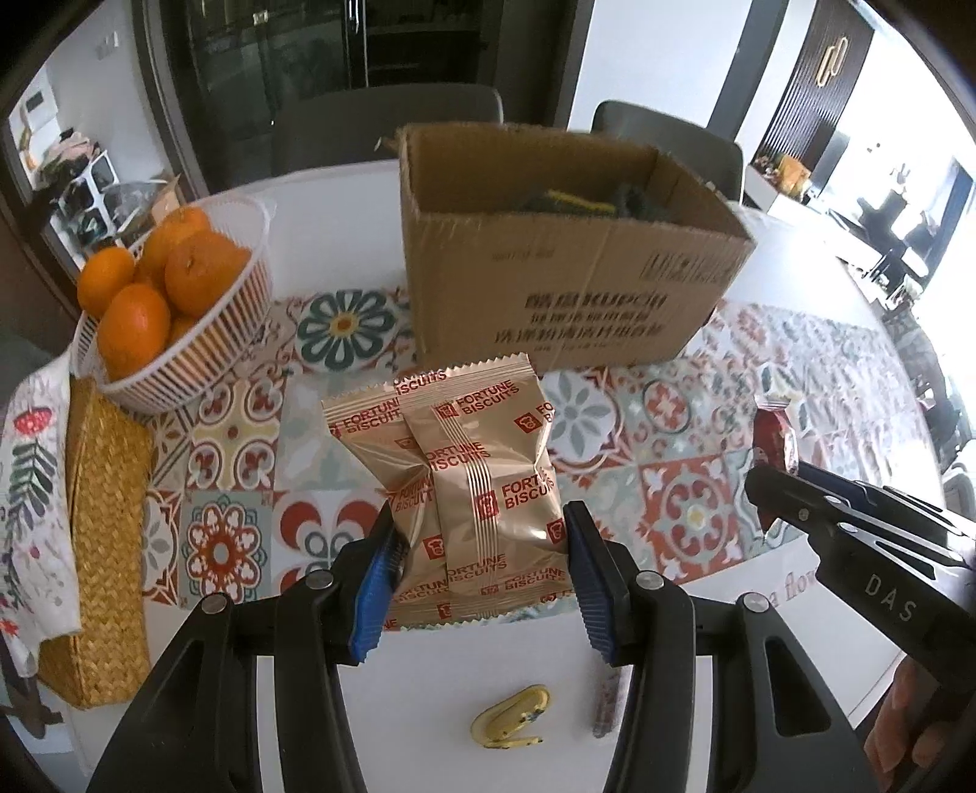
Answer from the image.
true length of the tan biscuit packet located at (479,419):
7.6 centimeters
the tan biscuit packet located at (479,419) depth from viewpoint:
10.7 centimeters
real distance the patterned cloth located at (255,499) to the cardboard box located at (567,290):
26.1 centimeters
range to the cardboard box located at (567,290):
21.1 centimeters
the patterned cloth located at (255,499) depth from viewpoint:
23.9 centimeters
